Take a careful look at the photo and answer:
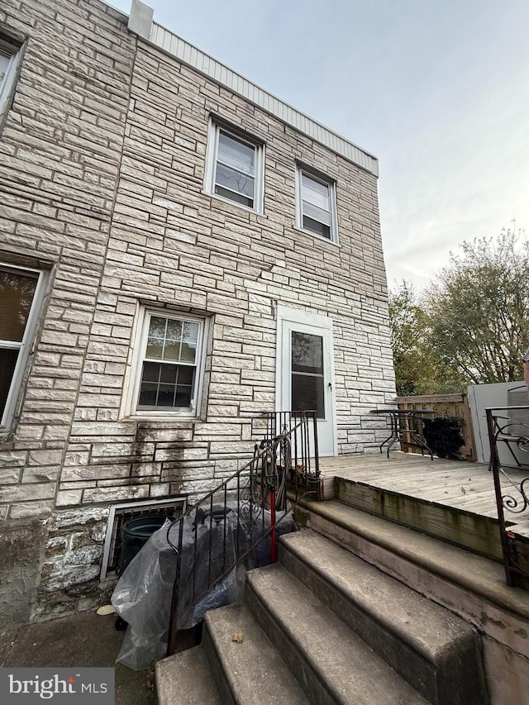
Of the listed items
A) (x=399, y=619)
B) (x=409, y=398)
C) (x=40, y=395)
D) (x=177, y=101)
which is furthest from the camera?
(x=409, y=398)

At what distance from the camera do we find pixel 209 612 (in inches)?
77.2

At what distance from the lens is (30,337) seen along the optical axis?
8.87ft

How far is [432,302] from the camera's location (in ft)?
36.1

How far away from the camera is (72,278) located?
290cm

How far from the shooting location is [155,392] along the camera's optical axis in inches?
127

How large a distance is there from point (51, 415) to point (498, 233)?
43.2 feet

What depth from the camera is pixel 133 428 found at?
9.48 ft

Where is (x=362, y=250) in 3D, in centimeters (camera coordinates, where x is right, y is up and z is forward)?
(197, 206, 540)

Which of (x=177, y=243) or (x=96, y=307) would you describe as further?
(x=177, y=243)

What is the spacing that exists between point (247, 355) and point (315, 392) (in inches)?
50.0

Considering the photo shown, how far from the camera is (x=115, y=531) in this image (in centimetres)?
274

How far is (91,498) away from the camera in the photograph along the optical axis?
8.64 feet

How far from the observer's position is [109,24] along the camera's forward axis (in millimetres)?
3729

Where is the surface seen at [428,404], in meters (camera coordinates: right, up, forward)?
(2.94, -0.93, 4.82)

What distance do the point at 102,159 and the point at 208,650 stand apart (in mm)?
4904

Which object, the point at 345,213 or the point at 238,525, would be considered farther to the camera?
the point at 345,213

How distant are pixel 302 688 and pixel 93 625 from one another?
6.48 feet

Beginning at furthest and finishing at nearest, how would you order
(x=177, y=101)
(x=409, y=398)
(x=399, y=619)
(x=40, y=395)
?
1. (x=409, y=398)
2. (x=177, y=101)
3. (x=40, y=395)
4. (x=399, y=619)

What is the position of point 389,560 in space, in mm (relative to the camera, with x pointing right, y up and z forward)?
(834, -1387, 1788)

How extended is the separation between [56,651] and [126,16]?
7286 millimetres

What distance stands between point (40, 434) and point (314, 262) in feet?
14.4
